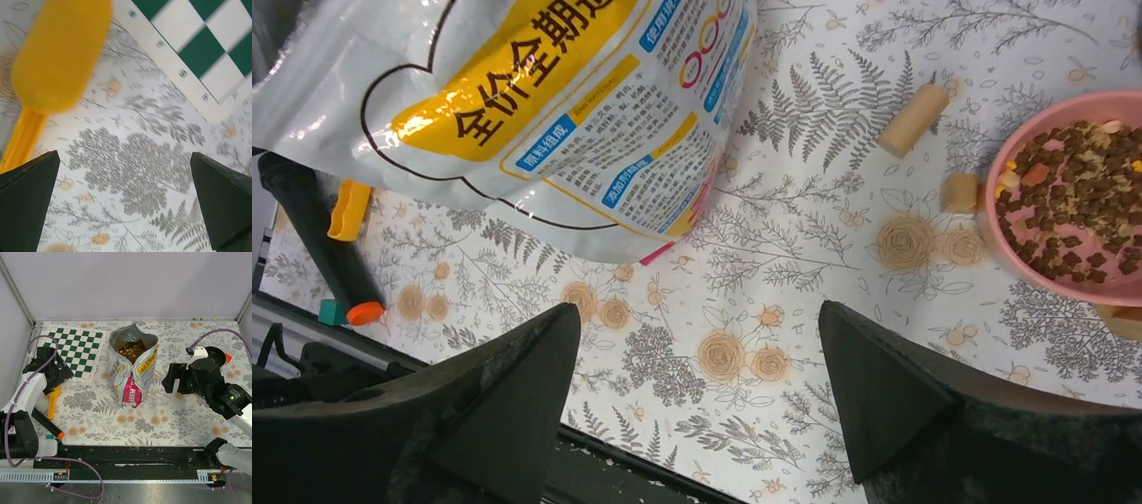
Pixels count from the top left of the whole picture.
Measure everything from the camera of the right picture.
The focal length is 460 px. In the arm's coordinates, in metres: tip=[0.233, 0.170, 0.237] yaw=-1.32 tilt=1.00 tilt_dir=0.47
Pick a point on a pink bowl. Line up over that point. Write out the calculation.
Pink bowl: at (1092, 103)
Where the gripper would land: (796, 305)
Offset right in the picture: about 0.186 m
Offset up in the picture: about 0.122 m
Picture right, in the arm's axes = (cos(yaw), sin(yaw)) = (cos(-1.32), sin(-1.32)) = (0.248, -0.969)
Picture up, in the arm's axes = (-sin(yaw), cos(yaw)) = (0.969, 0.248)
Move = offset right * picture right + offset up * picture up = 0.186 * (0.248, -0.969) + 0.122 * (0.969, 0.248) = (0.164, -0.150) m
New position = tip + move = (0.233, 0.170) + (0.164, -0.150) = (0.397, 0.020) m
Length of the move = sqrt(0.164^2 + (-0.150)^2) = 0.222 m
Lined up already (within 0.02 m)? 0.222 >= 0.02, so no
